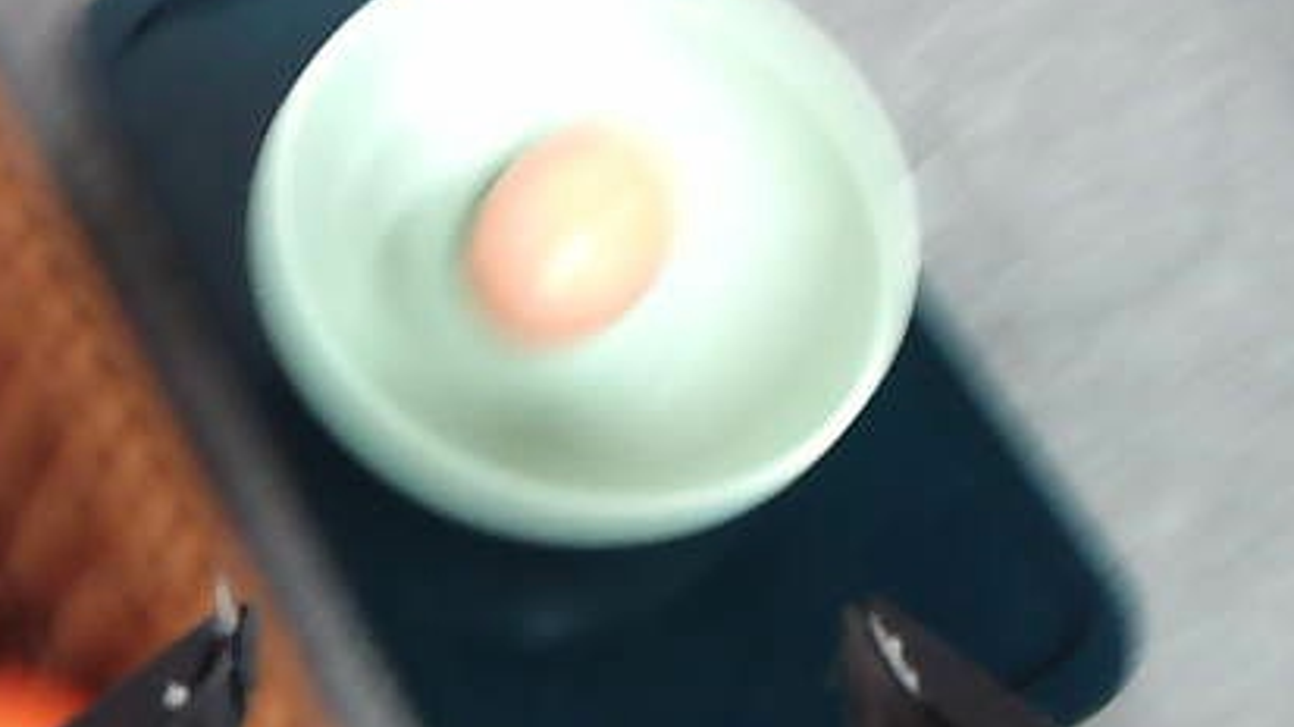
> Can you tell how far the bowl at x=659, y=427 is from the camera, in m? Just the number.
0.326
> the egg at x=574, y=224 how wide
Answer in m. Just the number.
0.058
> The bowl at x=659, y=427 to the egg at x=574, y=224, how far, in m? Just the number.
0.057
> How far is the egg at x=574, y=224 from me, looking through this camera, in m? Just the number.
0.349
